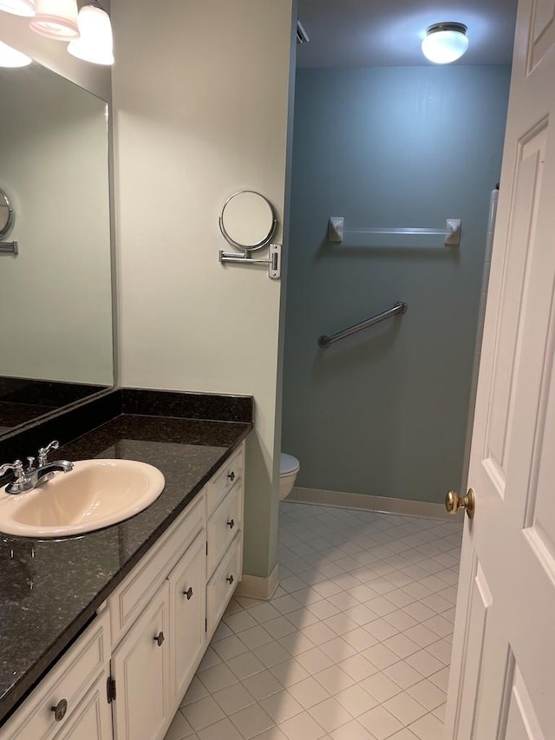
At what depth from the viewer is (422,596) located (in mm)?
2486

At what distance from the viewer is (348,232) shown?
3.04 meters

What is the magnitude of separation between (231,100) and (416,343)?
5.31ft

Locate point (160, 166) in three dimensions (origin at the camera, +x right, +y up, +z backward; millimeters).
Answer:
(-442, 772, -2121)

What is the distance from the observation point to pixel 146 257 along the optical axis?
2.20m

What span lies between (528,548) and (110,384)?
1768 mm

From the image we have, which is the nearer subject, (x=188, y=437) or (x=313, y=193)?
(x=188, y=437)

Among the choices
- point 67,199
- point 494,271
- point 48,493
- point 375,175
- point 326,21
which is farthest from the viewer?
point 375,175

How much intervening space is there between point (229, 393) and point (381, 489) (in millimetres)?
1435

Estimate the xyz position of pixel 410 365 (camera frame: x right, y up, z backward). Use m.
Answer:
(0.73, 0.02, -3.09)

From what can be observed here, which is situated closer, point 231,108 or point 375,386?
point 231,108

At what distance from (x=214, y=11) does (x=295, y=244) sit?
131 cm

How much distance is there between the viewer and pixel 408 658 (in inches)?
82.4

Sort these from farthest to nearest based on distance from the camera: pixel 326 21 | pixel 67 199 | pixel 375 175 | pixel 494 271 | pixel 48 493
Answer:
1. pixel 375 175
2. pixel 326 21
3. pixel 67 199
4. pixel 48 493
5. pixel 494 271

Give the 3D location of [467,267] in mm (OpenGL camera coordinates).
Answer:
(999, 537, -2936)

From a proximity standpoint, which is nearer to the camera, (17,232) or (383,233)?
(17,232)

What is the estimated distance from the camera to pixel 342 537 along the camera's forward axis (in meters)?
2.97

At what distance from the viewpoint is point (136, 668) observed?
1.33 metres

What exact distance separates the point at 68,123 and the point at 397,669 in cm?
224

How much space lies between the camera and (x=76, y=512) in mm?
1591

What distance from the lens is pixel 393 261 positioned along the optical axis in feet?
9.88

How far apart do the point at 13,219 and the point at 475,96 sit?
2.28 meters

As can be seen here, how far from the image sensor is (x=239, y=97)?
2027 millimetres
